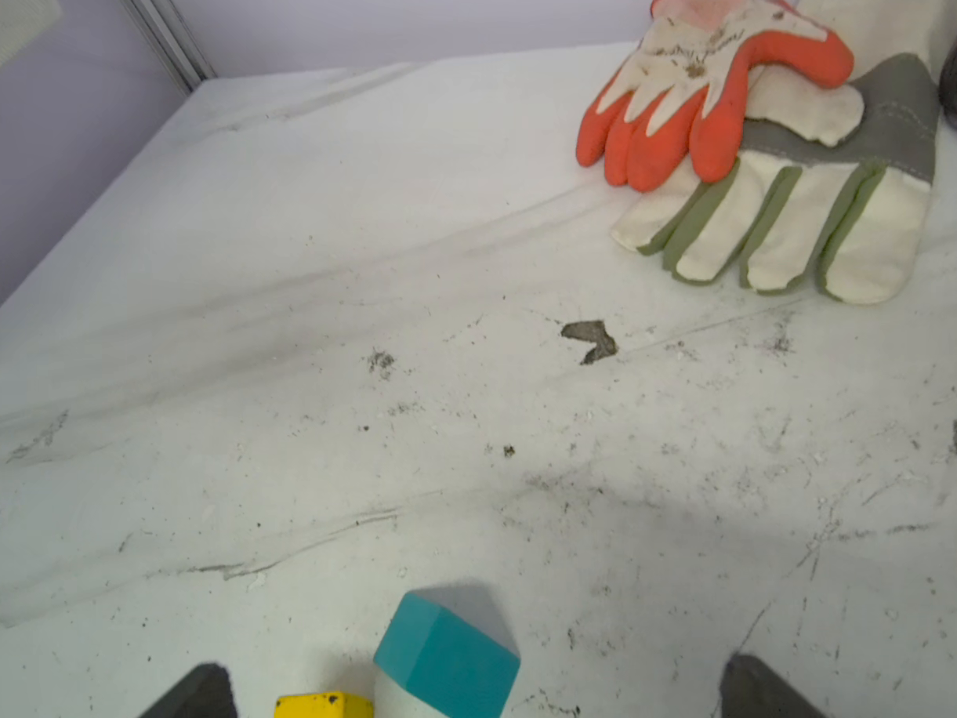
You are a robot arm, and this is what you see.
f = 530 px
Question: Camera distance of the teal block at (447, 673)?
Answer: 19.7 cm

